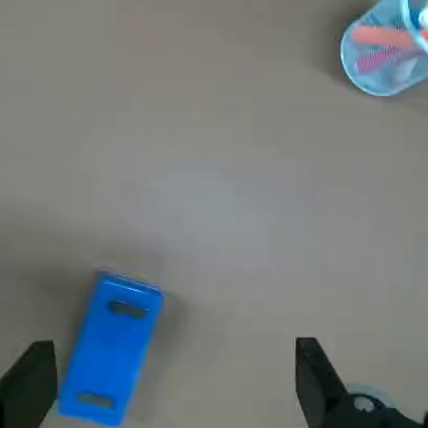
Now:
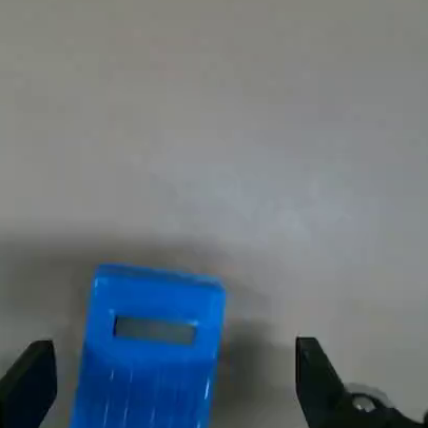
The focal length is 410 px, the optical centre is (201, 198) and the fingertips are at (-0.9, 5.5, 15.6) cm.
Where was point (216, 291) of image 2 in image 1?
[158, 295]
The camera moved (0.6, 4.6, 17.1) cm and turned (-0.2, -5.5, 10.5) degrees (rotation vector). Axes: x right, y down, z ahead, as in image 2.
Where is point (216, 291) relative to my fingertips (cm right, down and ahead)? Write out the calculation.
Same point in image 1: (158, 295)
Lens distortion: small, but the parallax is too slight for a reliable depth
Depth ≈ 15.3 cm
Right of the camera = (x − centre x) × depth / focal length = (216 − 201) × 15.3 / 410 = 0.6 cm
Down from the camera = (y − centre y) × depth / focal length = (291 − 198) × 15.3 / 410 = 3.5 cm
Offset = (right, down, depth) − fingertips = (0.6, 3.5, 15.3) − (-0.9, 5.5, 15.6) = (1.5, -2.0, -0.3) cm
Between the fingers? no
